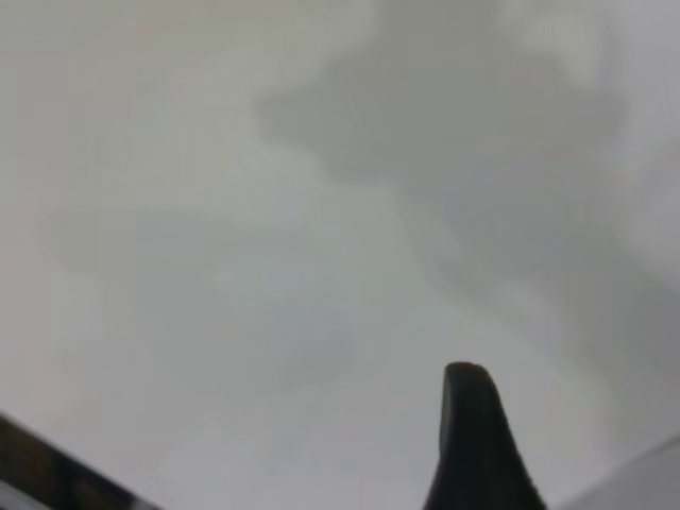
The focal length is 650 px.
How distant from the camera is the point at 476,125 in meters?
0.296

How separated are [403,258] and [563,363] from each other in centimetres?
10.7

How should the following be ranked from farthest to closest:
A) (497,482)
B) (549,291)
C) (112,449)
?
(112,449) > (549,291) > (497,482)

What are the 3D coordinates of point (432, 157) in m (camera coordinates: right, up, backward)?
(0.040, 0.049, -0.305)

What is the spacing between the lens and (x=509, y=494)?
0.271ft

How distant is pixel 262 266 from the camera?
34.3cm

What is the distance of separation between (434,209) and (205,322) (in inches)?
5.66

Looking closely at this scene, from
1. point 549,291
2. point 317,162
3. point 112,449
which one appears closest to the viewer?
point 317,162

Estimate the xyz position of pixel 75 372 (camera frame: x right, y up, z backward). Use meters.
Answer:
(-0.163, -0.066, -0.394)

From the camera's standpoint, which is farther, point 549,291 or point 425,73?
point 549,291

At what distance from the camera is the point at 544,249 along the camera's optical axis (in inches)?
12.64

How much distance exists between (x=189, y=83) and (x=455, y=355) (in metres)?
0.196

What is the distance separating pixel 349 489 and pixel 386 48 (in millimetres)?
274

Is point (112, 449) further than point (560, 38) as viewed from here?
Yes

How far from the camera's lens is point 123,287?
14.17 inches

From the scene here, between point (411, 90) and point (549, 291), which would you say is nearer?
point (411, 90)

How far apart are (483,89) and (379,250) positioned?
93 mm

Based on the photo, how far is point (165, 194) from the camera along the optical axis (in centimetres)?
32.9

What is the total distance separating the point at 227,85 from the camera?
0.299 meters

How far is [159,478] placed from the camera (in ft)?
1.418

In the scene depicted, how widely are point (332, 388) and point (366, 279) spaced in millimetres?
77

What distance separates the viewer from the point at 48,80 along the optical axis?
30.8 centimetres

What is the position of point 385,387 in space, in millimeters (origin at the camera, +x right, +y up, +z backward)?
(22, -72, -374)
